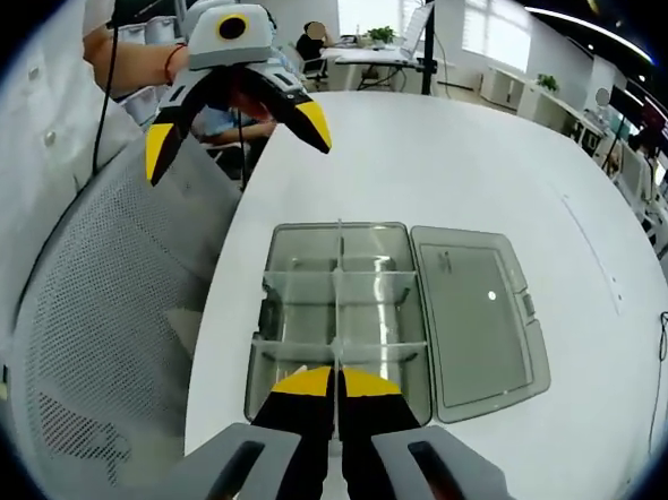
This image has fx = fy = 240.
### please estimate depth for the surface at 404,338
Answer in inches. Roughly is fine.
~7 in

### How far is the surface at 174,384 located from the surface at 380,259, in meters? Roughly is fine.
~0.25 m

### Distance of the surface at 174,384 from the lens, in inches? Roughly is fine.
~7 in

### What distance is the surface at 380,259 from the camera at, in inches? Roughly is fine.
~9 in

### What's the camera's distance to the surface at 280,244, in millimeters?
~203 mm

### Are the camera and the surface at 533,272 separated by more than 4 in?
yes

